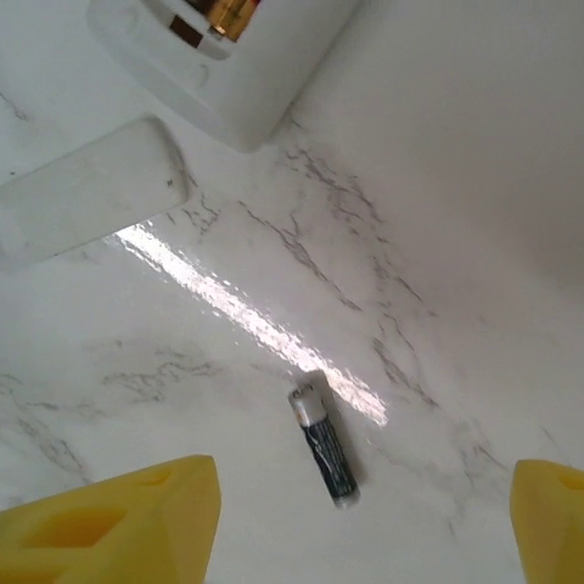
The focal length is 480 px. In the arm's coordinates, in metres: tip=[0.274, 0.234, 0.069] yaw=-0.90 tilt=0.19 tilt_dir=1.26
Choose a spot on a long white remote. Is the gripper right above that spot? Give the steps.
Long white remote: pixel (235, 74)
Going straight down, the gripper lands at: (386, 363)
Gap right in the image: about -0.034 m
Gap up in the image: about 0.079 m
Image right, in the arm's axes = (cos(yaw), sin(yaw)) = (cos(-0.90), sin(-0.90)) = (0.622, -0.783)
Image up, in the arm's axes = (-sin(yaw), cos(yaw)) = (0.783, 0.622)
Move = gap right * image right + gap up * image up = -0.034 * (0.622, -0.783) + 0.079 * (0.783, 0.622) = (0.041, 0.076) m
New position = tip + move = (0.274, 0.234) + (0.041, 0.076) = (0.315, 0.310) m
Length of the move = sqrt(0.041^2 + 0.076^2) = 0.086 m
Lined up (within 0.02 m)? 0.086 >= 0.02, so no
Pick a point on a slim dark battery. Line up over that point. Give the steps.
Slim dark battery: pixel (325, 444)
Going straight down, the gripper lands at: (386, 363)
Gap right in the image: about -0.019 m
Gap up in the image: about -0.026 m
Image right, in the arm's axes = (cos(yaw), sin(yaw)) = (cos(-0.90), sin(-0.90)) = (0.622, -0.783)
Image up, in the arm's axes = (-sin(yaw), cos(yaw)) = (0.783, 0.622)
Move = gap right * image right + gap up * image up = -0.019 * (0.622, -0.783) + (-0.026) * (0.783, 0.622) = (-0.032, -0.001) m
New position = tip + move = (0.274, 0.234) + (-0.032, -0.001) = (0.242, 0.233) m
Length of the move = sqrt((-0.032)^2 + (-0.001)^2) = 0.032 m
Already lined up (within 0.02 m)? 0.032 >= 0.02, so no
